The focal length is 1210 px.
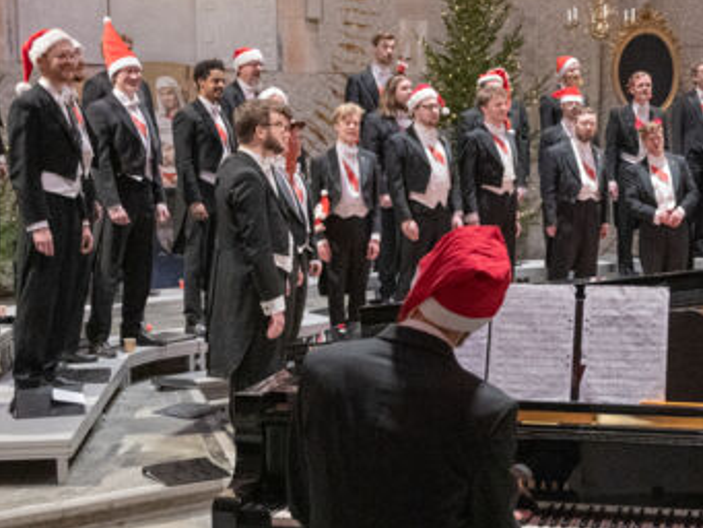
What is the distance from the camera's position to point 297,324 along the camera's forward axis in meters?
6.39

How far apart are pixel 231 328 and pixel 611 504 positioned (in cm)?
308

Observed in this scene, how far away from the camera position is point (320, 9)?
13.6 m

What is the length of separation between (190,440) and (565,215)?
4057 millimetres

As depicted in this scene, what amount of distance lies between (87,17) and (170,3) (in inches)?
35.6

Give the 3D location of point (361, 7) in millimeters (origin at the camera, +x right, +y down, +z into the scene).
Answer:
(128, -2869, 13746)

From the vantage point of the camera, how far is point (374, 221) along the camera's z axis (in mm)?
8661

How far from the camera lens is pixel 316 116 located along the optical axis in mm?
13537

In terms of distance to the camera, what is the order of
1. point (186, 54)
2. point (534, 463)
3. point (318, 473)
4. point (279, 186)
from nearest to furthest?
point (318, 473), point (534, 463), point (279, 186), point (186, 54)

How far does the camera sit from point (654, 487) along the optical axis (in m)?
2.79

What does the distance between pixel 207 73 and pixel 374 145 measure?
189 cm

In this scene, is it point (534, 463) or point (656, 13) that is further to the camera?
point (656, 13)

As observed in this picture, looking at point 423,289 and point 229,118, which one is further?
point 229,118

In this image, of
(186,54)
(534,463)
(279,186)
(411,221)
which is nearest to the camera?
(534,463)

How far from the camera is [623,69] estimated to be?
47.8ft

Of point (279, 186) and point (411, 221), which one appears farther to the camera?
point (411, 221)

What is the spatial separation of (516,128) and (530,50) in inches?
175

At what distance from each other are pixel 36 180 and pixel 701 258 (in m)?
7.66

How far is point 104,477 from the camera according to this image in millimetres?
5699

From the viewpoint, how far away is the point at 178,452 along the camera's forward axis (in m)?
6.12

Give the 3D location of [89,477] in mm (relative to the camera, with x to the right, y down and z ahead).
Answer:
(-1183, 975, 5694)

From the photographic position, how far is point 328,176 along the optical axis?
8.38 metres

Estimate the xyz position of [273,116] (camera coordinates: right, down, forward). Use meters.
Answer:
(-0.35, -0.67, 5.60)
